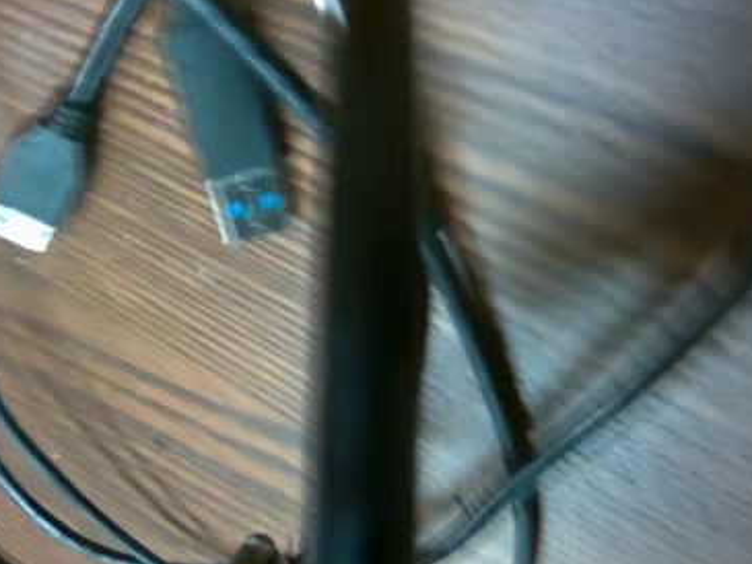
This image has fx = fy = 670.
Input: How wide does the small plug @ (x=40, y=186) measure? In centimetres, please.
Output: 1.9 cm.
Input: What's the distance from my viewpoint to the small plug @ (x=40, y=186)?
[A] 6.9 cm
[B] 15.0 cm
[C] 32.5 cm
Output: [B]
